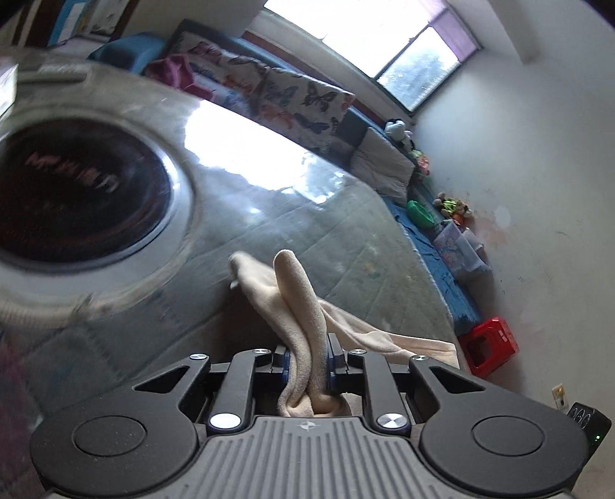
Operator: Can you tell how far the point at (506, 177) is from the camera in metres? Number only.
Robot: 1.83
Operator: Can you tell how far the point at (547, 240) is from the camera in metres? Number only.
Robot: 1.49
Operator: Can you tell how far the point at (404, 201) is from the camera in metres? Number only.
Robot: 2.17
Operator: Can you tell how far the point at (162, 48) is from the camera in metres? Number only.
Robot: 1.04
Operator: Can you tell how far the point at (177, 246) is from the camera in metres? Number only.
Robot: 0.22
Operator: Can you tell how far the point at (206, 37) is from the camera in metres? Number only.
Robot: 1.21
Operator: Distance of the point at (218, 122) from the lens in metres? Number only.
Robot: 0.43
